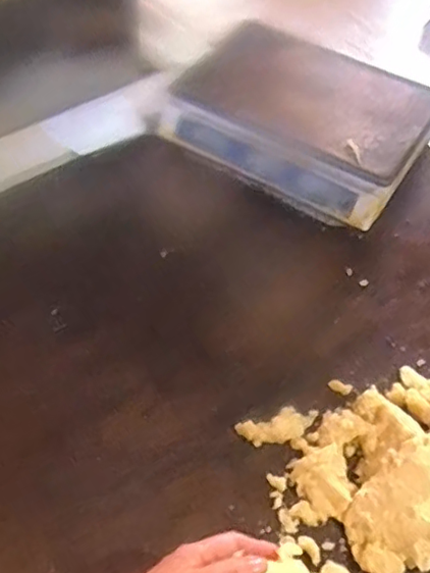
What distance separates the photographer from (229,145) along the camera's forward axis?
90.3cm

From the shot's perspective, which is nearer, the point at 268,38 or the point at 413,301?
the point at 413,301

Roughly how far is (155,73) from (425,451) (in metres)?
0.840

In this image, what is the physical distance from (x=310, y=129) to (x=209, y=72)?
0.207m

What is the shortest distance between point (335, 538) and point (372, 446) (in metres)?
0.109

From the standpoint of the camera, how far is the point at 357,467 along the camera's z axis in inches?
25.73

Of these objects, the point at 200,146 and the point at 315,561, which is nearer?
the point at 315,561

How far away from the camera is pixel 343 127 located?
0.841 metres

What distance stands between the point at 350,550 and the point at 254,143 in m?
0.555

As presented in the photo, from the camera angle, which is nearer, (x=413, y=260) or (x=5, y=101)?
(x=413, y=260)

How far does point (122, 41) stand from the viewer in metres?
0.989

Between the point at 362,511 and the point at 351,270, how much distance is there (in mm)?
350

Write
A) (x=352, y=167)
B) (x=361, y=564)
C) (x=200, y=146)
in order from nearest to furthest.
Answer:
(x=361, y=564), (x=352, y=167), (x=200, y=146)

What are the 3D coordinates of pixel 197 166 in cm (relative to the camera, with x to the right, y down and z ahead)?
(-2.9, -17.9, 92.7)

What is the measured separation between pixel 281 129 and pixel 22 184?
1.269 ft

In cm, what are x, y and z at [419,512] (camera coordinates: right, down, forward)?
(19.5, 21.7, 58.2)

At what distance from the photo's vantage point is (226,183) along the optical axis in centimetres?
90.9

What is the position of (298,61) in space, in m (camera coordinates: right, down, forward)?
(0.123, -0.338, 0.953)

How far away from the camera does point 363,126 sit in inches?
33.34

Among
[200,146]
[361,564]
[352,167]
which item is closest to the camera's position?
[361,564]

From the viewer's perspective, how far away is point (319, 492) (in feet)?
2.025

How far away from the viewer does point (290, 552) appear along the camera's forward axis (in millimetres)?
490

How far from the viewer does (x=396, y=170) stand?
2.730 feet
